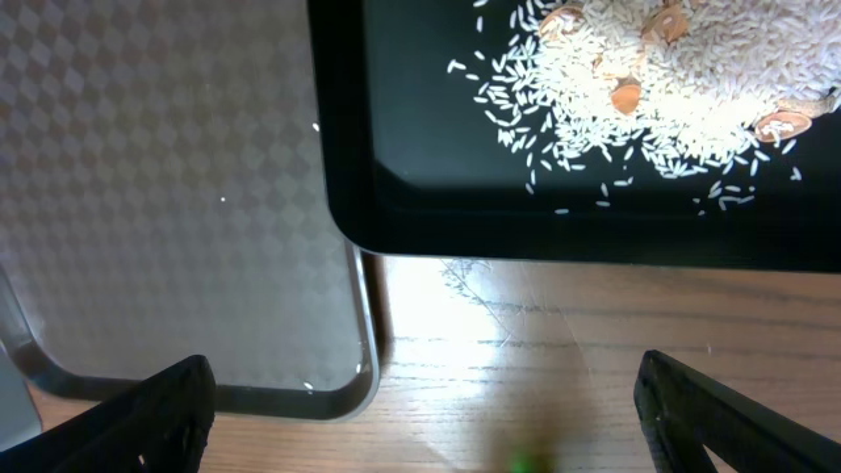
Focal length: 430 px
Question: how far in front of the tool tip is the black tray located at 427,196, along the approach
[A] 14.1 cm
[B] 27.4 cm
[C] 7.3 cm
[D] 3.7 cm
Answer: [A] 14.1 cm

